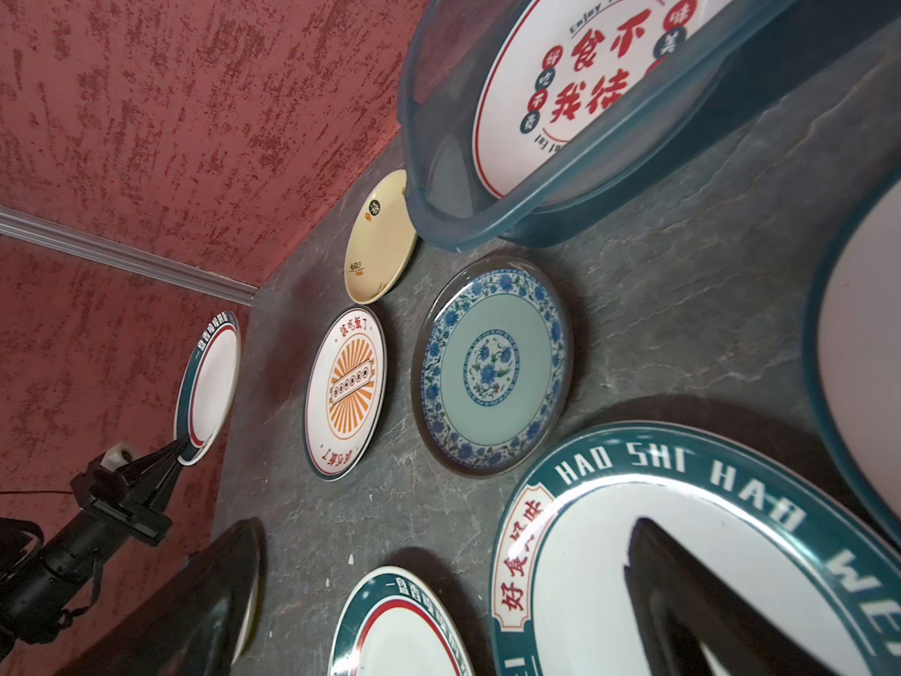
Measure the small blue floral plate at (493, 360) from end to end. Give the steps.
True span ~ 14.7 cm
Endpoints: (474, 475), (510, 256)
Span in the image = sqrt((510 - 474)**2 + (475 - 256)**2) = 222 px
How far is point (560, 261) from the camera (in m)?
0.26
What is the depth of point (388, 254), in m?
0.45
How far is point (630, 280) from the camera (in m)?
0.22
